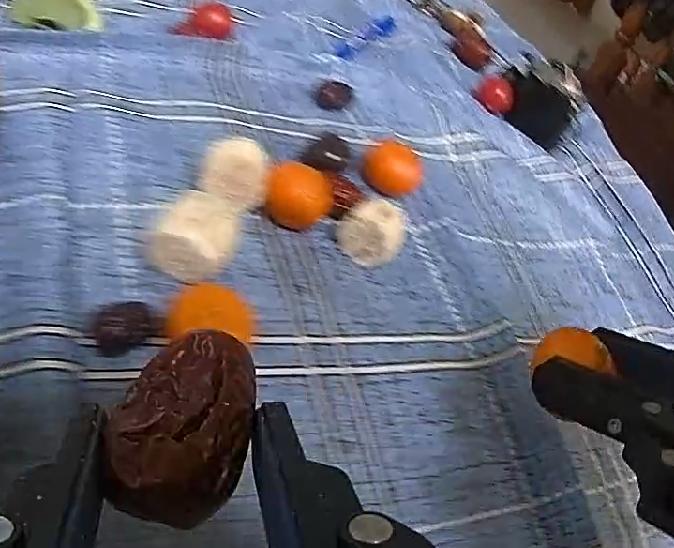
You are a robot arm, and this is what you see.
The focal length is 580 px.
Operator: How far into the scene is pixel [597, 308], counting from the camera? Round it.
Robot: 35 cm
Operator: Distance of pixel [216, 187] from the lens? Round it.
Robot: 26 cm
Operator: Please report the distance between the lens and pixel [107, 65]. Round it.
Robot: 31 cm
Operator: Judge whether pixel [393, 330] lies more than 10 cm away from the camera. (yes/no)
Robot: yes
